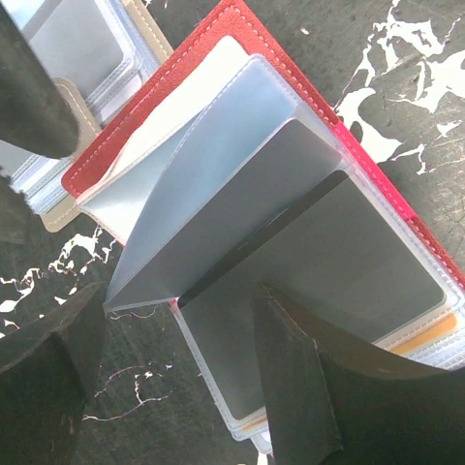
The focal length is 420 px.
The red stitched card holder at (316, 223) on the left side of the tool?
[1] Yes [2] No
2

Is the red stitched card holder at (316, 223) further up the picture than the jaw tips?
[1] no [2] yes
2

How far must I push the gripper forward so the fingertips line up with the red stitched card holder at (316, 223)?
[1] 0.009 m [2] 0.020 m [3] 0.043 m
1

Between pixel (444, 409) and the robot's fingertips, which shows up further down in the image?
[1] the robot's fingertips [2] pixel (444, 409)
2

